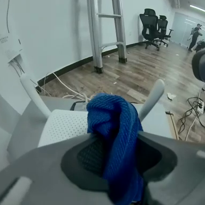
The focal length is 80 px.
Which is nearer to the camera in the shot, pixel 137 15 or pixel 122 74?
pixel 122 74

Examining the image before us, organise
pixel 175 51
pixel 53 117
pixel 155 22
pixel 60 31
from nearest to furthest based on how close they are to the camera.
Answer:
pixel 53 117 < pixel 60 31 < pixel 155 22 < pixel 175 51

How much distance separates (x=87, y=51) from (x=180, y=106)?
1432 mm

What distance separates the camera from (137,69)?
1.049 m

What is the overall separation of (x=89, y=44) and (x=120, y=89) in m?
0.875

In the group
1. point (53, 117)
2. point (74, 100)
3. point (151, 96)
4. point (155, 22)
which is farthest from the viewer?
point (155, 22)

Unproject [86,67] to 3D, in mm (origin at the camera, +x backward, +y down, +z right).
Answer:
(-1134, -506, -250)

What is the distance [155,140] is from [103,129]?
0.051m

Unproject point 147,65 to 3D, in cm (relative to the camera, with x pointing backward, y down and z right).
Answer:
(-111.8, -60.9, 73.8)

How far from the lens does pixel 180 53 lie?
5.521 ft

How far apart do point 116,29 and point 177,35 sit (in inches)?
220.02

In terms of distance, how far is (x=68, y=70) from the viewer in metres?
1.081

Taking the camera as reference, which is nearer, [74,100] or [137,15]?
[74,100]

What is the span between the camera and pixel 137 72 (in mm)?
1000

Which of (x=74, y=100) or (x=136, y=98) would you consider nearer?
(x=74, y=100)

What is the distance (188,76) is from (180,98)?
0.754 metres

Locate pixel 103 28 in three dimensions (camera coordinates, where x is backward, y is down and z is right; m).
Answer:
(-0.992, -1.176, -0.032)

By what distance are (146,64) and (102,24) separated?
990 millimetres

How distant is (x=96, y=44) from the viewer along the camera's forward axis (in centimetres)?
76.9

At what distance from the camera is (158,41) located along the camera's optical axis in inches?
94.44

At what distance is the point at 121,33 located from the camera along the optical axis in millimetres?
835

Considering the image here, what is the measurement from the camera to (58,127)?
0.513 feet

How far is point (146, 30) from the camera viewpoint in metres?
1.435
